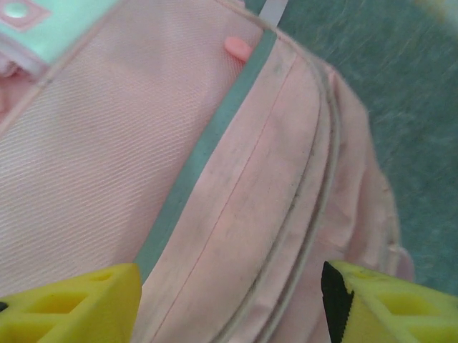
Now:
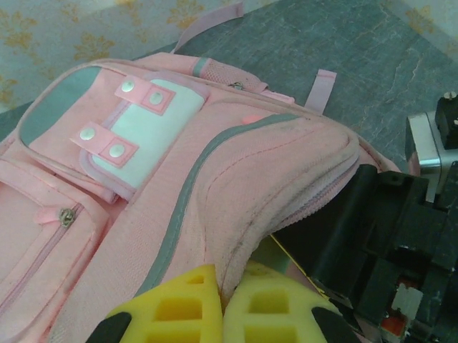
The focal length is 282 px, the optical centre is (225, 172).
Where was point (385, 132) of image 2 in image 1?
[338, 52]
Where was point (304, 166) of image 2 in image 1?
moved
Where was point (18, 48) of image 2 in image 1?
out of view
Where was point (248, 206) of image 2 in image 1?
moved
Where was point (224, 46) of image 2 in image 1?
out of view
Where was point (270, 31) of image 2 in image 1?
out of view
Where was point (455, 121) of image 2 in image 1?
moved
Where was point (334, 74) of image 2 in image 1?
out of view
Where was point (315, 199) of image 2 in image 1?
moved
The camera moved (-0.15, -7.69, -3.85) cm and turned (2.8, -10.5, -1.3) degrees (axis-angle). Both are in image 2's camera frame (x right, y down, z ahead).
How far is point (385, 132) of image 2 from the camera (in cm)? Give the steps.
In image 1: (338, 52)
Lens distortion: small
Without the rotation = (338, 52) rotated by (-2.8, 10.5, 1.3) degrees = (403, 61)
Shift in y = 61 − 132 = -71 px
Pixels from centre = 61 − 172 = -111 px
Depth = (focal length × move down − pixels from centre × move ahead) / shift = (282 × (-7.69) − (-111) × (-3.85)) / (-71) = (-2168.58 − 427.35) / (-71) = -2595.93 / (-71) = 36.6 cm
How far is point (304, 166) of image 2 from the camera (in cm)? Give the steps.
In image 1: it moved, so can't triangulate
Depth by eye ≈ 9.0 cm
